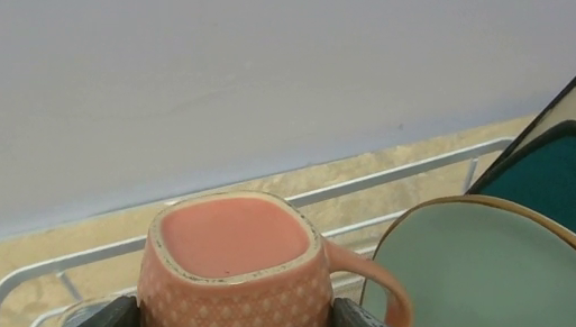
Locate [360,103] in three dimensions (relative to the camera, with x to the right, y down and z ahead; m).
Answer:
(0.058, -0.048, 0.406)

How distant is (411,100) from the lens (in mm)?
421

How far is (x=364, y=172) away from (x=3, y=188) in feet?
0.955

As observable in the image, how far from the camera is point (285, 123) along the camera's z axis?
0.397m

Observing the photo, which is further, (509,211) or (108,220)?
(108,220)

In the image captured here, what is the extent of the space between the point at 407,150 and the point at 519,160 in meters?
0.222

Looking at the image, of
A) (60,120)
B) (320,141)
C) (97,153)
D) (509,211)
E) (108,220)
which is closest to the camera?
(509,211)

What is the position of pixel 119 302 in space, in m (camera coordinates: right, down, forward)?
(-0.046, 0.038, 0.127)

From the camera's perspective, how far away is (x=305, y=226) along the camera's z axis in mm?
134

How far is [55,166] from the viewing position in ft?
1.172

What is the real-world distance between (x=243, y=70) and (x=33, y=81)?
138 mm

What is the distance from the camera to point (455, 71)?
408mm

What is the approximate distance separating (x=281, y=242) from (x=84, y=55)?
0.746 ft

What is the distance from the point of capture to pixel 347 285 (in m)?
0.345

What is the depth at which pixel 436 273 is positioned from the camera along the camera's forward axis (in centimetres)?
22.6

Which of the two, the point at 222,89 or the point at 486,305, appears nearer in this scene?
the point at 486,305

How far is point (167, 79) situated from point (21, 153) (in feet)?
0.399

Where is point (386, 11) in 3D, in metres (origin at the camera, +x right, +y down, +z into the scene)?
(0.066, -0.103, 0.344)

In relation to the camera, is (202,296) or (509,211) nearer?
(202,296)

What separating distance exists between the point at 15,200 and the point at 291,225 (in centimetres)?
32.1

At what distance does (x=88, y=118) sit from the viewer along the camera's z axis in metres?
0.333

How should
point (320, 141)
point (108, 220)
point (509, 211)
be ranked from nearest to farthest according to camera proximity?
point (509, 211), point (108, 220), point (320, 141)

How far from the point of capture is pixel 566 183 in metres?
0.198
